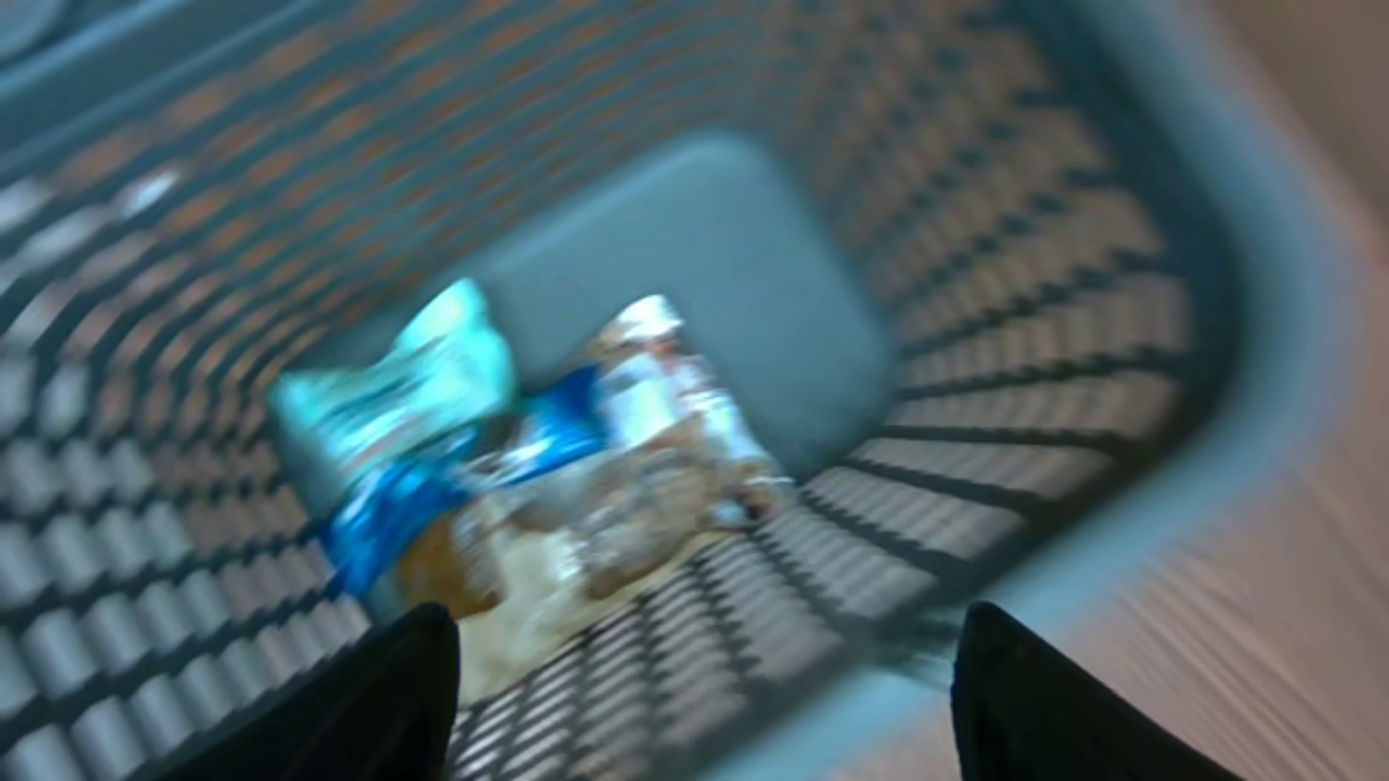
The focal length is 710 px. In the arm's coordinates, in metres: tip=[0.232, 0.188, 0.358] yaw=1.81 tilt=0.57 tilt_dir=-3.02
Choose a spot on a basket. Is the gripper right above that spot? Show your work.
Basket: at (880, 174)
Where the gripper would land: (656, 509)
Gap right in the image ≈ 0.109 m
Gap up in the image ≈ 0.171 m
Image right, in the arm's axes = (cos(yaw), sin(yaw)) = (cos(1.81), sin(1.81)) = (-0.237, 0.972)
Image up, in the arm's axes = (-sin(yaw), cos(yaw)) = (-0.972, -0.237)
Move = gap right * image right + gap up * image up = 0.109 * (-0.237, 0.972) + 0.171 * (-0.972, -0.237) = (-0.192, 0.065) m
Target = tip + move = (0.232, 0.188) + (-0.192, 0.065) = (0.040, 0.253) m
Distance to move = sqrt((-0.192)^2 + 0.065^2) = 0.203 m
Lined up (within 0.02 m)? 0.203 >= 0.02, so no
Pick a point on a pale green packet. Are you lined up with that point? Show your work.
Pale green packet: at (374, 411)
Where the gripper would land: (656, 509)
Gap right in the image ≈ -0.160 m
Gap up in the image ≈ 0.056 m
Image right, in the arm's axes = (cos(yaw), sin(yaw)) = (cos(1.81), sin(1.81)) = (-0.237, 0.972)
Image up, in the arm's axes = (-sin(yaw), cos(yaw)) = (-0.972, -0.237)
Move = gap right * image right + gap up * image up = -0.160 * (-0.237, 0.972) + 0.056 * (-0.972, -0.237) = (-0.017, -0.169) m
Target = tip + move = (0.232, 0.188) + (-0.017, -0.169) = (0.215, 0.019) m
Distance to move = sqrt((-0.017)^2 + (-0.169)^2) = 0.170 m
Lined up (within 0.02 m)? 0.170 >= 0.02, so no
